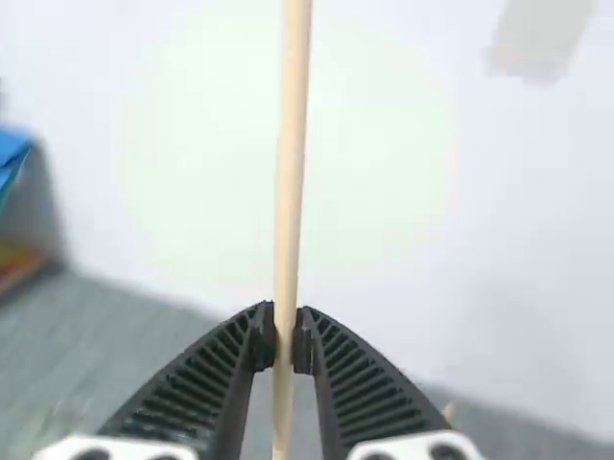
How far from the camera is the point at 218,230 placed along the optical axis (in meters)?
0.50

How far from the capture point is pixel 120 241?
1.842ft

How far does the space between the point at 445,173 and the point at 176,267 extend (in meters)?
0.35

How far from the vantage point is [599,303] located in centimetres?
39.6

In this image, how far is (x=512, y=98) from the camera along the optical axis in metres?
0.34

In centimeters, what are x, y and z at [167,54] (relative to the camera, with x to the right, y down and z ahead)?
(-14.2, -16.7, 41.2)

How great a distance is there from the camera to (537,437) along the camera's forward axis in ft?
1.48

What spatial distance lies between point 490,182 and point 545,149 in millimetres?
48

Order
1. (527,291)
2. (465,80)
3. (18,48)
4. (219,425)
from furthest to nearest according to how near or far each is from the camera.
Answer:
(18,48) → (527,291) → (465,80) → (219,425)

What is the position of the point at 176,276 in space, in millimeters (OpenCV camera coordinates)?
(-182, 59, 560)

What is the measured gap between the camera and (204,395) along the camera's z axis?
0.09 metres

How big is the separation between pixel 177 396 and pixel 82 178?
520 millimetres

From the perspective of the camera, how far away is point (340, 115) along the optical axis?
39.1 centimetres

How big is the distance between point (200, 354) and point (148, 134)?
417 millimetres

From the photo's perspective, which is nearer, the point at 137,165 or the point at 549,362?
the point at 549,362

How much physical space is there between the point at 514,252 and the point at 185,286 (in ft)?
1.29

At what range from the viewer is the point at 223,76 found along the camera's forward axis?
407mm

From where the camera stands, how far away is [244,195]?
1.522 feet

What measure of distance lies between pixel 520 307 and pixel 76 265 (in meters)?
0.56

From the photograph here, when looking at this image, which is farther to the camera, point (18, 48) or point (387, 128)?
point (18, 48)

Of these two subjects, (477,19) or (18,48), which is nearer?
(477,19)

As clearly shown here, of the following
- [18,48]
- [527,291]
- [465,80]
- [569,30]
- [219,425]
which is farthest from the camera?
[18,48]

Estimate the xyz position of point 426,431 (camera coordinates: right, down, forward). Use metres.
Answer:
(0.020, 0.037, 0.080)
